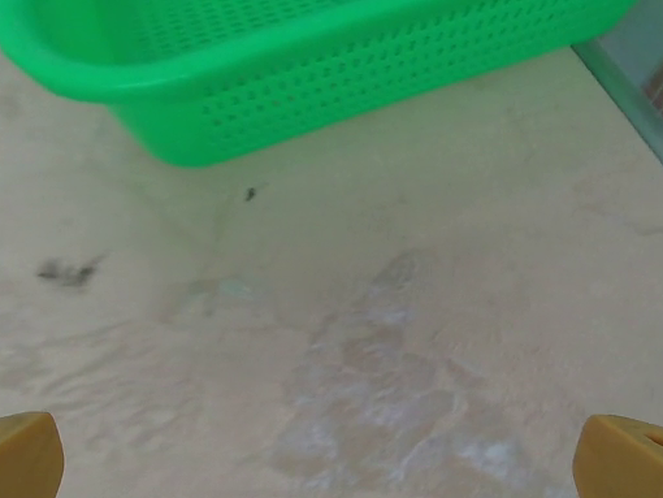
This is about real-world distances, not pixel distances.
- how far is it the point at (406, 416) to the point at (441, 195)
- They're about 4.6 inches apart.
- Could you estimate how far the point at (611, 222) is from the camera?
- About 10.4 inches.
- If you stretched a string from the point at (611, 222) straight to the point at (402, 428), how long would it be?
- I'd say 5.9 inches.
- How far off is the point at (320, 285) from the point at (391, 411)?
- Looks like 2.6 inches.
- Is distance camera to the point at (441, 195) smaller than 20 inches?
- Yes
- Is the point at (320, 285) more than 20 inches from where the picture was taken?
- No
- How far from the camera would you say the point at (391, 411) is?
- The camera is 8.6 inches from the point at (391, 411).
